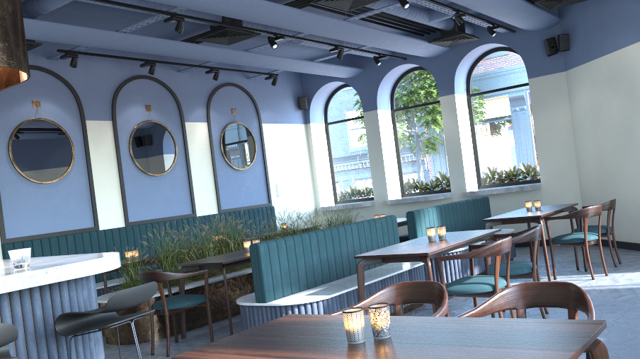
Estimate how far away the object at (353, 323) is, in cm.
228.4
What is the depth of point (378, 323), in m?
2.268
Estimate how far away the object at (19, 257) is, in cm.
337.5
